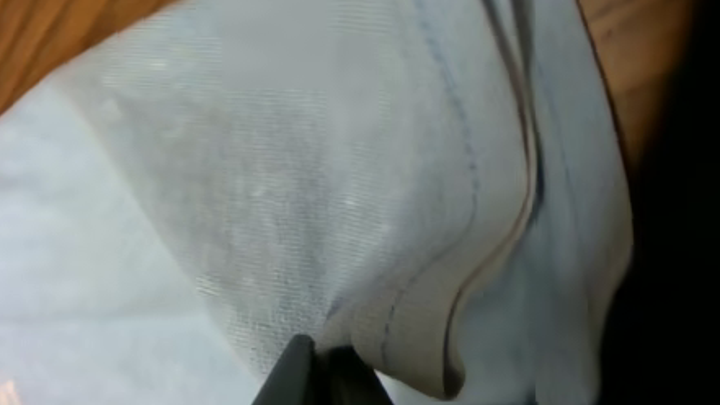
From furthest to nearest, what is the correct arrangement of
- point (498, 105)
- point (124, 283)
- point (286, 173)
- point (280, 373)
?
point (124, 283)
point (286, 173)
point (498, 105)
point (280, 373)

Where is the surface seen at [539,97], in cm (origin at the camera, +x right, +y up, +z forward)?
(3.2, 1.9, 9.7)

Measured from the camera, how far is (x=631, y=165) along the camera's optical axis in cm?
9.7

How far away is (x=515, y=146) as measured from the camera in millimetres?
101

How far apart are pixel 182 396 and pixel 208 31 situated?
0.120m

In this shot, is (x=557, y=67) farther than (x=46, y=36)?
No

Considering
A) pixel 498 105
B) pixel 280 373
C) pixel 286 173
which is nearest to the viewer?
pixel 280 373

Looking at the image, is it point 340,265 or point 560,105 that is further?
point 340,265

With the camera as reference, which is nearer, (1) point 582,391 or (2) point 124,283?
(1) point 582,391

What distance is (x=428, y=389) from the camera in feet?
0.420

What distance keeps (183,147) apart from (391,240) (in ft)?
0.195

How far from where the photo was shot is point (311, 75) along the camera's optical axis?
114mm

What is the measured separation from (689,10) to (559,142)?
28mm

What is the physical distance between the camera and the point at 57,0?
0.134 meters

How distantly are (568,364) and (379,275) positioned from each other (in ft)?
0.141

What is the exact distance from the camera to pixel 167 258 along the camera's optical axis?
0.502ft

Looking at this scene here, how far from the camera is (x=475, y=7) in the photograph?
0.095 m

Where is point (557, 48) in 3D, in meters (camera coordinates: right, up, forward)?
(0.034, 0.027, 0.093)

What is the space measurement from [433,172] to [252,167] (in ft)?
0.152

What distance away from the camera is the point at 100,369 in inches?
7.38

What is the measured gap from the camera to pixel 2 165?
0.165 metres

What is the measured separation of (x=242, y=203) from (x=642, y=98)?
9.1 centimetres

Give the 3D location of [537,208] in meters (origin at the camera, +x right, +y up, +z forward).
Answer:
(0.034, -0.001, 0.104)
